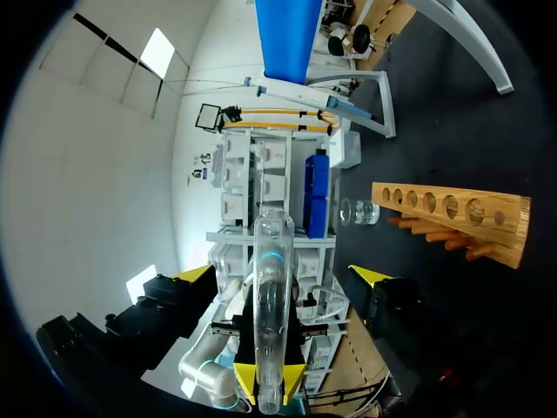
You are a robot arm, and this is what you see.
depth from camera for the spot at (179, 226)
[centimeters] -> Around 245.4 cm
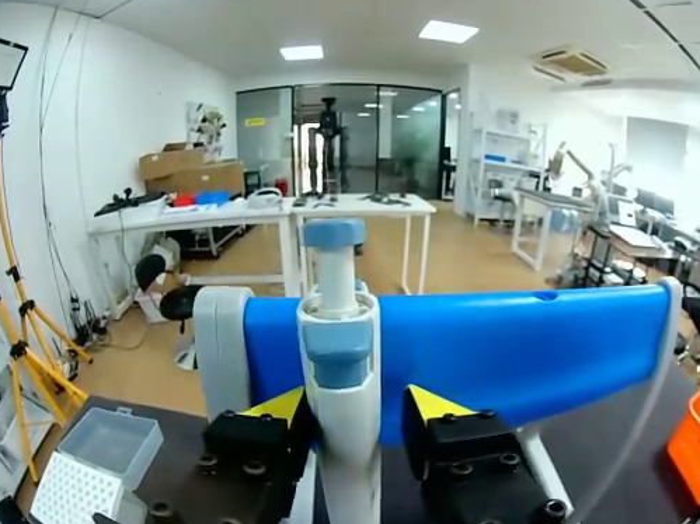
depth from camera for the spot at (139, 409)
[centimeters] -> Around 32.2 cm
